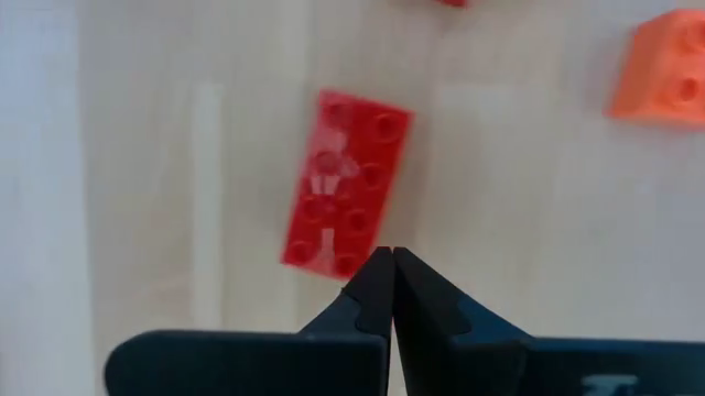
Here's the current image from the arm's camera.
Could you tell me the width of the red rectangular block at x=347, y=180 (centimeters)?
2.9cm

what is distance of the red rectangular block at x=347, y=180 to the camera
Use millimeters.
116mm

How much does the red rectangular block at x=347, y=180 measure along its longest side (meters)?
0.060m

